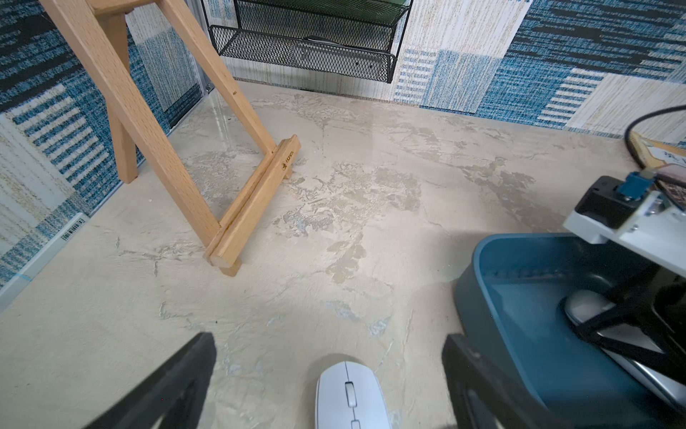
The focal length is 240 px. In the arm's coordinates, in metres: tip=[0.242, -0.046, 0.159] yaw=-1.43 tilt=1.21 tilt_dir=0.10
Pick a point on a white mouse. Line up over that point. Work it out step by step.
White mouse: pixel (351, 394)
Where the gripper would land: (315, 392)
Gap right in the image ≈ 0.028 m
Gap up in the image ≈ -0.002 m
Image right, in the arm's axes = (cos(yaw), sin(yaw)) = (cos(-1.43), sin(-1.43)) = (0.140, -0.990)
Image up, in the arm's axes = (-sin(yaw), cos(yaw)) = (0.990, 0.140)
Move = gap right × image right + gap up × image up = 0.028 × (0.140, -0.990) + (-0.002) × (0.990, 0.140) = (0.002, -0.028) m
Goal = tip + move = (0.242, -0.046) + (0.002, -0.028) = (0.244, -0.074) m
Distance to move = √(0.002² + (-0.028)²) = 0.028 m
Lined up already (within 0.02 m)? 0.028 ≥ 0.02, so no
